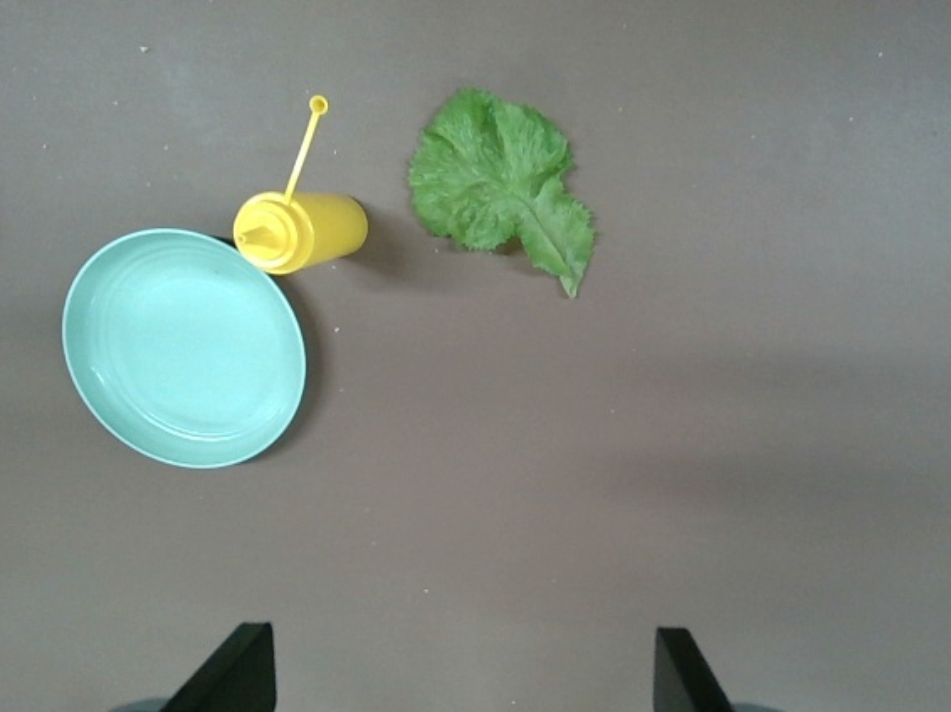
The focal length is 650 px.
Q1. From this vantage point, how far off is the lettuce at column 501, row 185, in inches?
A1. ~19.6in

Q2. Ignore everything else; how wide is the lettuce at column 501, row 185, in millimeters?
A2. ~145mm

